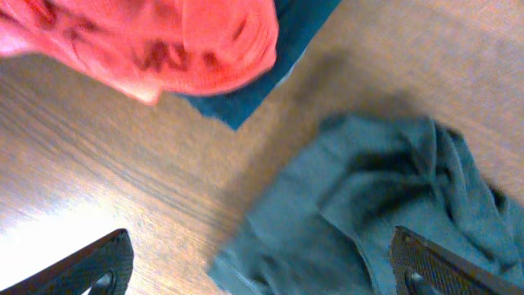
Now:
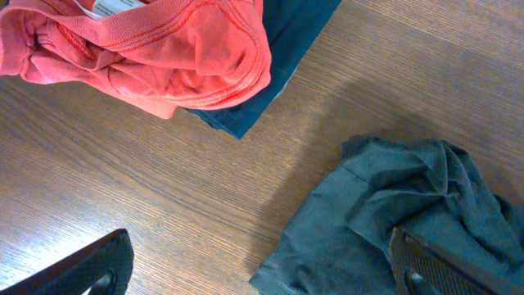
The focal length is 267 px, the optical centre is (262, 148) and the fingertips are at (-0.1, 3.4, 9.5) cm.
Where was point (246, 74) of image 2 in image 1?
[246, 48]
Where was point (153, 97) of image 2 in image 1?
[131, 74]
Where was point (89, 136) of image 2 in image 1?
[63, 120]
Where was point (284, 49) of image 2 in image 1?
[294, 21]
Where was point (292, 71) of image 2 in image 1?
[302, 50]
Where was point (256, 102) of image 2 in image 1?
[256, 86]
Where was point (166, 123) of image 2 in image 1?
[151, 108]
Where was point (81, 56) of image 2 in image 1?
[36, 16]
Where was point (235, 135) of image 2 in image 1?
[230, 125]
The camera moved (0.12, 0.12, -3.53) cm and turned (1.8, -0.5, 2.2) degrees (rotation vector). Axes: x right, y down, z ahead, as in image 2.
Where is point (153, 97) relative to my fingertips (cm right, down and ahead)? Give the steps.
Match in image 1: (131, 74)
Lens distortion: small
With the camera's turn undone = (131, 74) rotated by (-1.8, 0.5, -2.2) degrees = (132, 88)
Shift in x = 132 - 153 = -21 px
Pixels from centre = 132 - 262 = -130 px
Depth = (focal length × move right - pixels from centre × move ahead) / shift = (267 × 0.12 - (-130) × (-3.53)) / (-21) = (32.04 - 458.9) / (-21) = -426.86 / (-21) = 20.3 cm
Right of the camera = (x - centre x) × depth / focal length = (153 - 262) × 20.3 / 267 = -8.3 cm
Down from the camera = (y - centre y) × depth / focal length = (97 - 148) × 20.3 / 267 = -3.9 cm
Offset = (right, down, depth) - fingertips = (-8.3, -3.9, 20.3) - (-0.1, 3.4, 9.5) = (-8.2, -7.3, 10.8) cm
Would the fingertips close on that exact spot? no
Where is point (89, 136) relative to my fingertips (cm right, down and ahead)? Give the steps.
Match in image 1: (63, 120)
Lens distortion: small
With the camera's turn undone = (63, 120) rotated by (-1.8, 0.5, -2.2) degrees = (66, 136)
Shift in x = 66 - 89 = -23 px
Pixels from centre = 66 - 262 = -196 px
Depth = (focal length × move right - pixels from centre × move ahead) / shift = (267 × 0.12 - (-196) × (-3.53)) / (-23) = (32.04 - 691.88) / (-23) = -659.84 / (-23) = 28.7 cm
Right of the camera ≈ -18.8 cm
Down from the camera ≈ -1.3 cm
Offset = (right, down, depth) - fingertips = (-18.8, -1.3, 28.7) - (-0.1, 3.4, 9.5) = (-18.7, -4.7, 19.2) cm
Would the fingertips close on that exact spot? no
